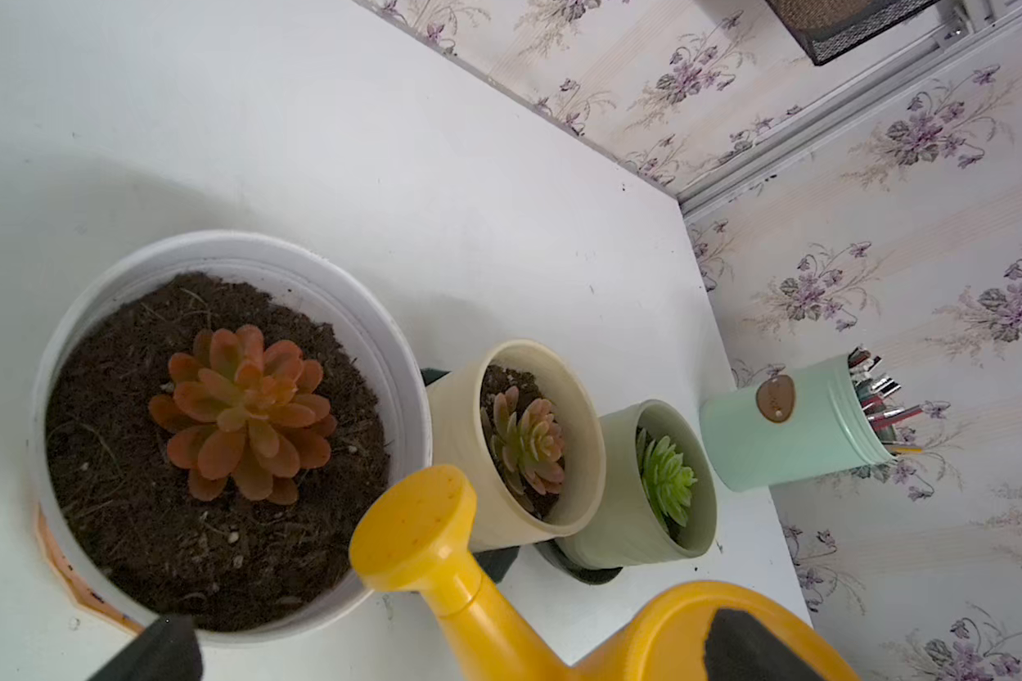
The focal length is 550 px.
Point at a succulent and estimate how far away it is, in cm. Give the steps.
Pixel: (245, 418)
Opposite edges: (238, 488), (246, 326)
Span in the image = √((246 − 238)² + (488 − 326)²) = 162 px
Physical span ≈ 5.4 cm
Depth = focal length × physical span / span in the image = 550 × 5.4 / 162 = 18.3 cm
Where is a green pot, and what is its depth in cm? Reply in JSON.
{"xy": [622, 537], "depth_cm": 36.3}
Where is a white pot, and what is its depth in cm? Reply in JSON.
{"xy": [262, 261], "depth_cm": 21.9}
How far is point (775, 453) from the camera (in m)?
0.58
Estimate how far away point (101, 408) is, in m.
0.18
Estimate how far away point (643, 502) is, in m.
0.34
